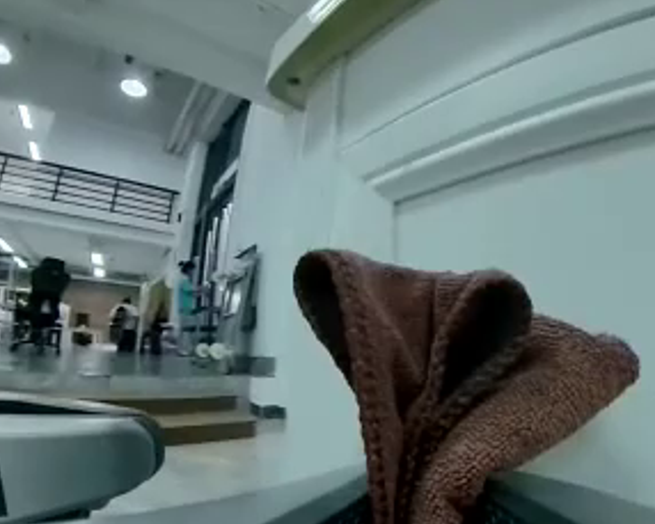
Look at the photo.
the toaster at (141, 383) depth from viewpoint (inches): not in frame
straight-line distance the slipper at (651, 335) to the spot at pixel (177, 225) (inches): not visible
